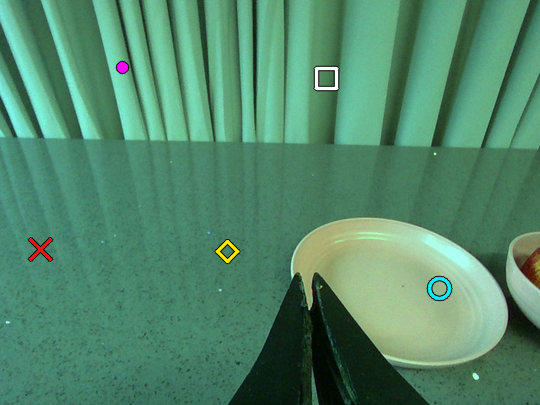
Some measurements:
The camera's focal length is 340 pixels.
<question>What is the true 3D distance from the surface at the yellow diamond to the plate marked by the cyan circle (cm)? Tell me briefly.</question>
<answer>approx 23.3 cm</answer>
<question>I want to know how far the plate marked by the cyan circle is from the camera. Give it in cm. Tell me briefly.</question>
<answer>Approximately 34.3 cm.</answer>
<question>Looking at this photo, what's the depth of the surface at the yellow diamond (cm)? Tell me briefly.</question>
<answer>40.1 cm.</answer>
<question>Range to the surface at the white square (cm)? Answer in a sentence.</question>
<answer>The camera is 66.8 cm from the surface at the white square.</answer>
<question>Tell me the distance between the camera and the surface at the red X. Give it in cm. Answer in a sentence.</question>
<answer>Its depth is about 40.0 cm.</answer>
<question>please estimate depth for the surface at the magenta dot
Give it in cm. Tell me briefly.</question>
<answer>About 64.5 cm from the camera.</answer>
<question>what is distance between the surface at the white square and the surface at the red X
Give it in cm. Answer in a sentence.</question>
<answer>That's roughly 56.3 cm.</answer>
